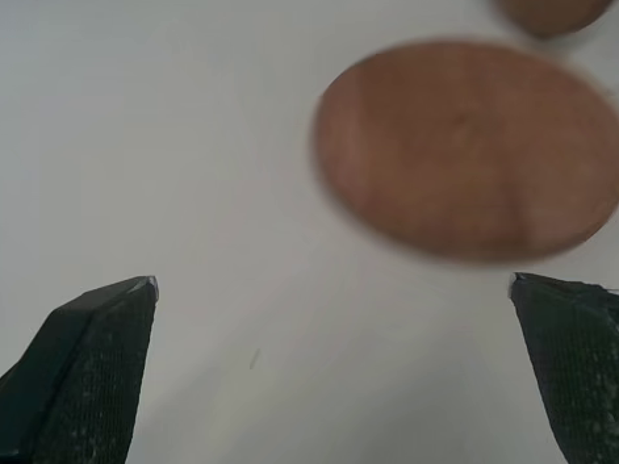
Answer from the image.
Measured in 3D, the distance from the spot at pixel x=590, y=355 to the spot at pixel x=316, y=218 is 147 millimeters.
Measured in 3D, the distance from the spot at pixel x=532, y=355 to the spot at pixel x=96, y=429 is 77 millimeters.
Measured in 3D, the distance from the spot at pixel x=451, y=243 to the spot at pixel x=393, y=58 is 113 millimeters.
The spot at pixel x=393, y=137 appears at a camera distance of 229 millimeters.
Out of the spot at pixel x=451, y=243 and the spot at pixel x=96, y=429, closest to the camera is the spot at pixel x=96, y=429.
